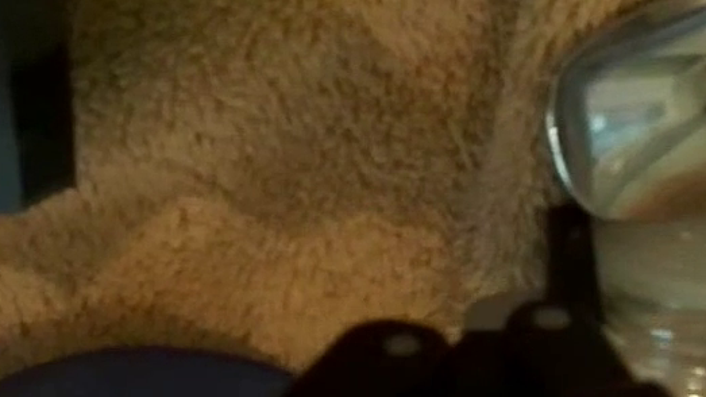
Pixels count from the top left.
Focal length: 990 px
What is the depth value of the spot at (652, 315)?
14.3 cm

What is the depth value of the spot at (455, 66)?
16.9 cm

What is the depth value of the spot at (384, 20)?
16.6 cm

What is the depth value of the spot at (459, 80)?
16.9 cm

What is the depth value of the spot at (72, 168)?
14.6 cm

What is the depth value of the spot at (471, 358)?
12.4 cm

